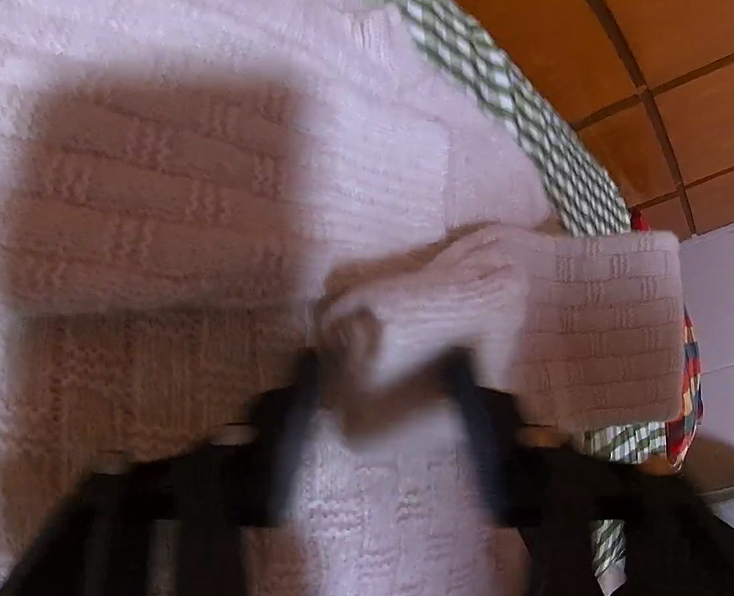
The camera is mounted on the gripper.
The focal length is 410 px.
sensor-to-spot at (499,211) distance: 24cm
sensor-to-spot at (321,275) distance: 14cm
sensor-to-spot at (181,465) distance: 7cm
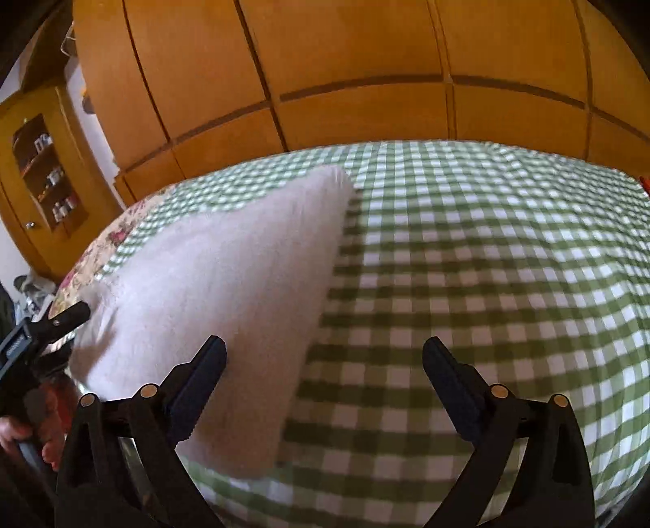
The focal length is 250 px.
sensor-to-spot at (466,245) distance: 19cm
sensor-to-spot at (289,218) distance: 18cm
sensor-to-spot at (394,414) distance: 12cm
